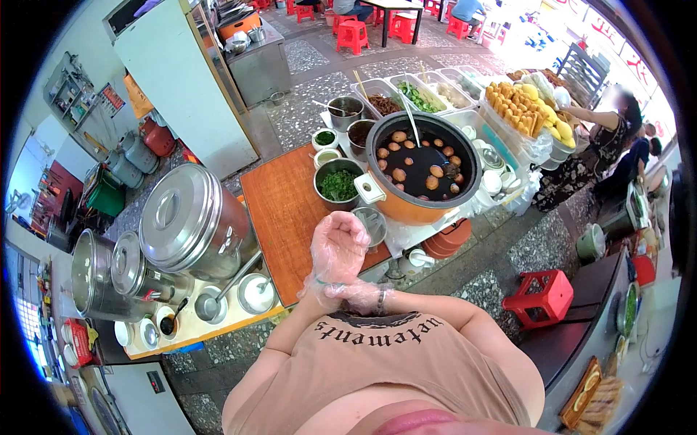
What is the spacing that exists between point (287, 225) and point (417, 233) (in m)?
0.47

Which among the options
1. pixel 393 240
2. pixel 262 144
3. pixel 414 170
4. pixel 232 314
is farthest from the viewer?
pixel 262 144

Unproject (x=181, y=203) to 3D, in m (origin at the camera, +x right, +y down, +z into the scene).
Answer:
(-0.508, -0.055, 0.541)

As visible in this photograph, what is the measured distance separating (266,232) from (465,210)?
0.75 meters

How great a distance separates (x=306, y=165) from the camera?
2.949 feet

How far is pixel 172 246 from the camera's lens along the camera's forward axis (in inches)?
20.26

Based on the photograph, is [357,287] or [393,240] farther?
[393,240]

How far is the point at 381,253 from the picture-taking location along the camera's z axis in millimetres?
752

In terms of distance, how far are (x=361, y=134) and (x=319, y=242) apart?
0.66 metres

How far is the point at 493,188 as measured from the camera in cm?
75.8

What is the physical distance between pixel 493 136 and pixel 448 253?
881 millimetres

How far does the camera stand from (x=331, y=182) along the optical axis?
822 mm

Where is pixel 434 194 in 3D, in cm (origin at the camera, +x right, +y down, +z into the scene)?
(27.1, -8.6, 66.4)

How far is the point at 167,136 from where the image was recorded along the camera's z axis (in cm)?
170.9

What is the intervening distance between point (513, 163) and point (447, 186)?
0.45 m

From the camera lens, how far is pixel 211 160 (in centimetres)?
149.8

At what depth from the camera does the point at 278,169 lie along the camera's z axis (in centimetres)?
90.0

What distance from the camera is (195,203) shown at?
535mm

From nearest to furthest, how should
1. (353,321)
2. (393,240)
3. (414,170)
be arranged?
(353,321), (393,240), (414,170)

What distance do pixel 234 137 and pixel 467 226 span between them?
1.75 meters

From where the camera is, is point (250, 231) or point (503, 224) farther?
point (503, 224)

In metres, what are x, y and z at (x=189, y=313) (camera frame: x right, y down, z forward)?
(-0.762, 0.444, 0.807)

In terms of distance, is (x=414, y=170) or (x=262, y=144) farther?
(x=262, y=144)
